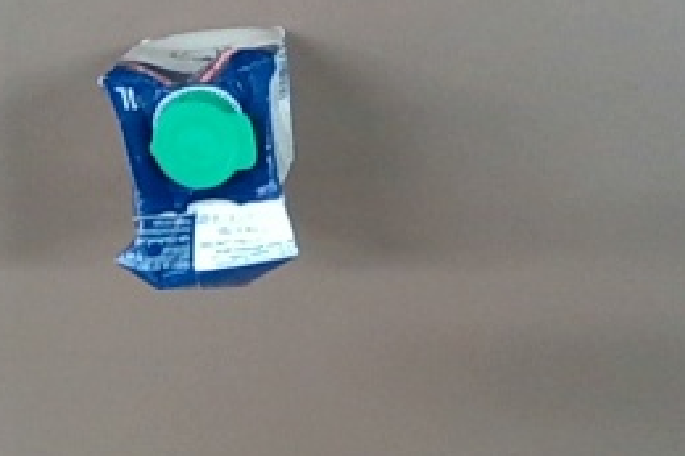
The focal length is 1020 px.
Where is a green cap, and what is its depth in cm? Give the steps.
Pixel: (201, 130)
Opposite edges: (159, 160), (243, 110)
Size in pixels = √((243 - 159)² + (160 - 110)²) = 98 px
Actual size ≈ 3.2 cm
Depth = focal length × actual size / size in pixels = 1020 × 3.2 / 98 = 33.3 cm
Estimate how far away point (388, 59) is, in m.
0.53
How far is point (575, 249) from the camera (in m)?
0.55
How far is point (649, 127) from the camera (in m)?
0.53
